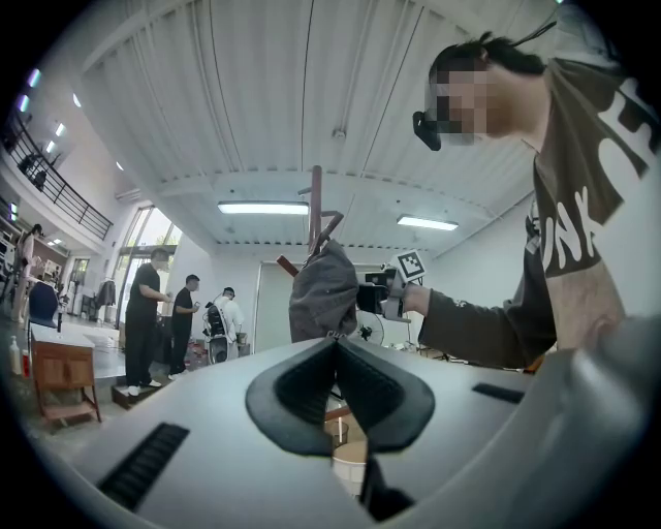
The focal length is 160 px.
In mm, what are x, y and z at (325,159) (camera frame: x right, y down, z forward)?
(-70, -1192, 1581)

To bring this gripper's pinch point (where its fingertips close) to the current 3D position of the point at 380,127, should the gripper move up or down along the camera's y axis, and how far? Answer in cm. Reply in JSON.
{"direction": "up", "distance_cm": 140.8}

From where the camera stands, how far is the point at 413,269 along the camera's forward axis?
317 millimetres

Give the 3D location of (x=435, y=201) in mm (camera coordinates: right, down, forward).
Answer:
(1665, -1003, 2148)

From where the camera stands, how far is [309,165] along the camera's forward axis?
1652mm

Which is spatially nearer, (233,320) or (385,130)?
(385,130)

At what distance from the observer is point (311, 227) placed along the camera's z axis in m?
0.402

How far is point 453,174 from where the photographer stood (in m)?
1.633

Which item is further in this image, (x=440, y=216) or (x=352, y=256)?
(x=352, y=256)

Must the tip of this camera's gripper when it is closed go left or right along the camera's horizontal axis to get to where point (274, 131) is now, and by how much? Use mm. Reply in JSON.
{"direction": "left", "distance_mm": 582}

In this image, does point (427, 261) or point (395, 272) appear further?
point (427, 261)

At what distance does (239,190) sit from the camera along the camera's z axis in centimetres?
188.1

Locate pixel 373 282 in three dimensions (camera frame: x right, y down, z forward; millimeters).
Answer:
(90, 40, 330)

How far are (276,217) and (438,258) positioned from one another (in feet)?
13.856

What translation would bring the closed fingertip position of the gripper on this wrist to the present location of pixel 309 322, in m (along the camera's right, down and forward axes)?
(-0.044, 0.040, 0.127)

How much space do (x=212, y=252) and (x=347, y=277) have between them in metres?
4.025

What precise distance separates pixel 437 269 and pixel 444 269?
28.1cm

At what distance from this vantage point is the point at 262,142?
1305 mm

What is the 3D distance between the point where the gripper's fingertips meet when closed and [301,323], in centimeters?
15.5

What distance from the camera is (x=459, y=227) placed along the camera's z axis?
2821mm

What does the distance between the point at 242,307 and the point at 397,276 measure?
134.75 inches

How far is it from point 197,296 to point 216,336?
1.663 meters

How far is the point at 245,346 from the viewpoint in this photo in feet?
7.938

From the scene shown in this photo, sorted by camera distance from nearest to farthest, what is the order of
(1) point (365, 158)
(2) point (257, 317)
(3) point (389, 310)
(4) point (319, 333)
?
(4) point (319, 333)
(3) point (389, 310)
(1) point (365, 158)
(2) point (257, 317)

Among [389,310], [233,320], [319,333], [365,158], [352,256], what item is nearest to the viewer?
[319,333]

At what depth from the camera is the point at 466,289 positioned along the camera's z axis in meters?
2.873

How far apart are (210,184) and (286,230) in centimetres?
161.0
